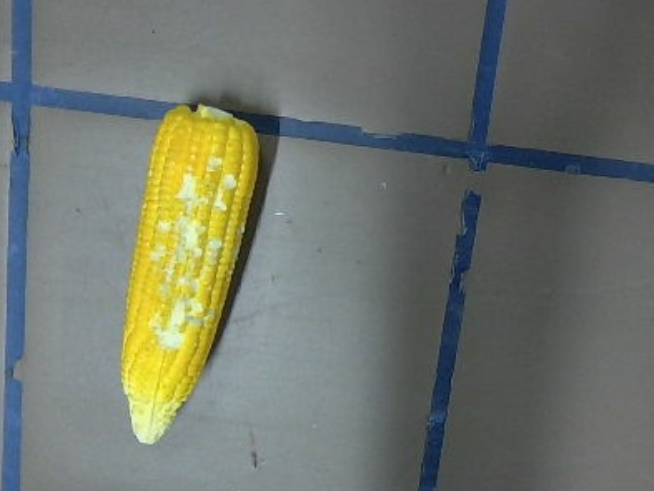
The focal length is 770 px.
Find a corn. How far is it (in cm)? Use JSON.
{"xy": [203, 158], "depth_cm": 35.9}
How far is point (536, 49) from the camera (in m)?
0.40
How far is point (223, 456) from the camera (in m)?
0.45
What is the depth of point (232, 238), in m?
0.38
